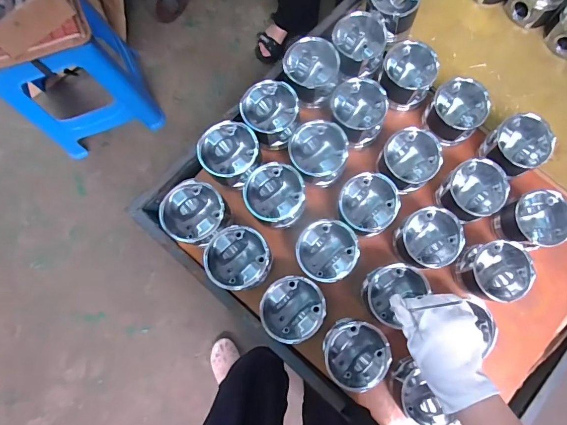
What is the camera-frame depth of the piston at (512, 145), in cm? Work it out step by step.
Edge pixels: (544, 119), (505, 173)
True size across the line of sight ≈ 11.6 cm
Apparent size = √((544 - 505)² + (173 - 119)²) = 67 px
Focal length ≈ 370 px
Distance from the camera = focal length × true size / apparent size = 370 × 11.6 / 67 = 64.1 cm
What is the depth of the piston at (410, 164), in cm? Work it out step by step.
Edge pixels: (433, 134), (390, 179)
True size across the line of sight ≈ 10.7 cm
Apparent size = √((433 - 390)² + (179 - 134)²) = 62 px
Distance from the camera = focal length × true size / apparent size = 370 × 10.7 / 62 = 63.9 cm
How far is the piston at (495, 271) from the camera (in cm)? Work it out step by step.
Edge pixels: (455, 271), (535, 271)
True size across the line of sight ≈ 13.2 cm
Apparent size = 535 - 455 = 80 px
Distance from the camera = focal length × true size / apparent size = 370 × 13.2 / 80 = 61.0 cm
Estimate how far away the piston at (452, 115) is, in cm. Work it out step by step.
Edge pixels: (482, 84), (433, 134)
True size across the line of sight ≈ 12.3 cm
Apparent size = √((482 - 433)² + (134 - 84)²) = 70 px
Distance from the camera = focal length × true size / apparent size = 370 × 12.3 / 70 = 65.0 cm
